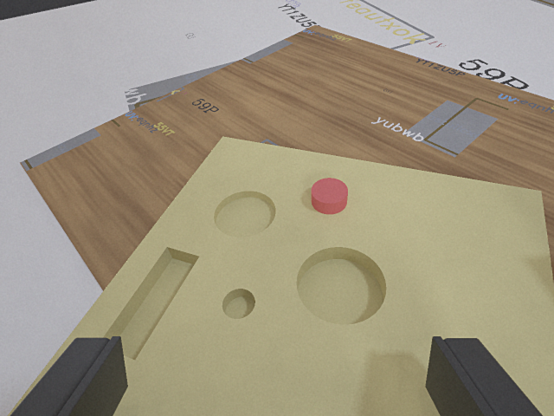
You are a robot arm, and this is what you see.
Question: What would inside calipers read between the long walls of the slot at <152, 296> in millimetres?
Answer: 16

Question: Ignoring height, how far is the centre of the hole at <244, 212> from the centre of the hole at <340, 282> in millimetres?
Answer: 54

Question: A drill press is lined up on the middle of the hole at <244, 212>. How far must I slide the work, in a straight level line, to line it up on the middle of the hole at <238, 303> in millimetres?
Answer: 45

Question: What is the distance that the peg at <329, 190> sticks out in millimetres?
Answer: 7

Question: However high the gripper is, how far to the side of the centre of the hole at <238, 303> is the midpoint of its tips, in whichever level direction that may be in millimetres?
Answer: 32

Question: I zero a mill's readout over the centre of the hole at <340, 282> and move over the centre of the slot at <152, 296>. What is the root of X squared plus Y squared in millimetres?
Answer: 71

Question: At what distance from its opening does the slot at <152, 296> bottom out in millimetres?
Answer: 8

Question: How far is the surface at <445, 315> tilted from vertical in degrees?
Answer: 90

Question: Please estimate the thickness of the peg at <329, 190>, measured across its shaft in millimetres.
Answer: 16

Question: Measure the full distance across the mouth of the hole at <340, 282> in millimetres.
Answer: 33

